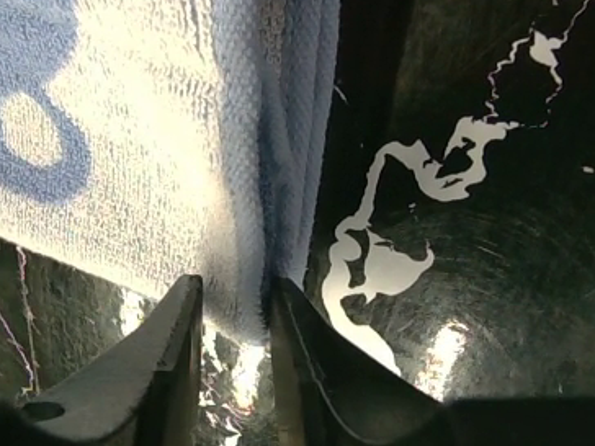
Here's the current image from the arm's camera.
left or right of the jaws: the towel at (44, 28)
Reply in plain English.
With the gripper as reference, the towel at (44, 28) sits to the left.
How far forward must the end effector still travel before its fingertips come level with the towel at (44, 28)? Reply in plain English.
To be level with the towel at (44, 28), the gripper must still advance 0.036 meters.
